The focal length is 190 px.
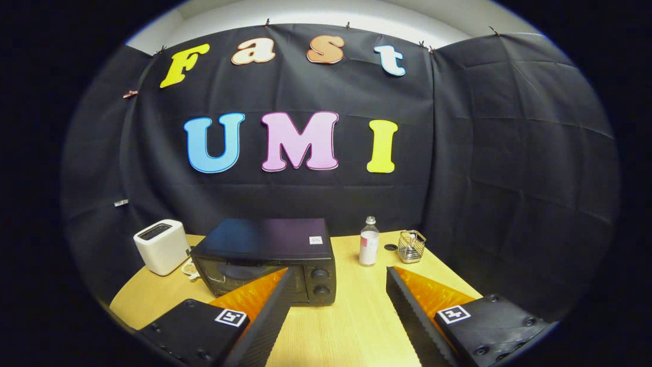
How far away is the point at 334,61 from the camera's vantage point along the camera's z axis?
0.913 meters

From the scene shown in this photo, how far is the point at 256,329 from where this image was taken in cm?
5.9

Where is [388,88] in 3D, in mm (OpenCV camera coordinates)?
(356, -654, 981)

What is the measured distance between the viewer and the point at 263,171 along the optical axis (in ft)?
2.923

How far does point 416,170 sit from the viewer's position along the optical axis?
106.4 cm

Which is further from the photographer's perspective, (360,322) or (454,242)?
(454,242)

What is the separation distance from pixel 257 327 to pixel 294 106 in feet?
3.218

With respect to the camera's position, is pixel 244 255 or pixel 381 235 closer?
pixel 244 255

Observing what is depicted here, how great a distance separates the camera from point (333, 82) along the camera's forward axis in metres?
0.912

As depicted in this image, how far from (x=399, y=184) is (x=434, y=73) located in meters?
1.002

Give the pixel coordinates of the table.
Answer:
(345,338)

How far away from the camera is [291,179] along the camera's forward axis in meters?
0.922

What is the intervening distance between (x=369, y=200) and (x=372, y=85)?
2.477 ft

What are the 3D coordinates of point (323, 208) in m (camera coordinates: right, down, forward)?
(-0.016, 0.144, 0.965)

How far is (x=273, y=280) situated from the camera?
119 mm

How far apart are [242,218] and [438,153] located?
3.906ft

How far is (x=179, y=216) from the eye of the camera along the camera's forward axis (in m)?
0.801

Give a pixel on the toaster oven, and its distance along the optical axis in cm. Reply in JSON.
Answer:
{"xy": [268, 261], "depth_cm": 34.0}

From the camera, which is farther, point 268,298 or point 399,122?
point 399,122
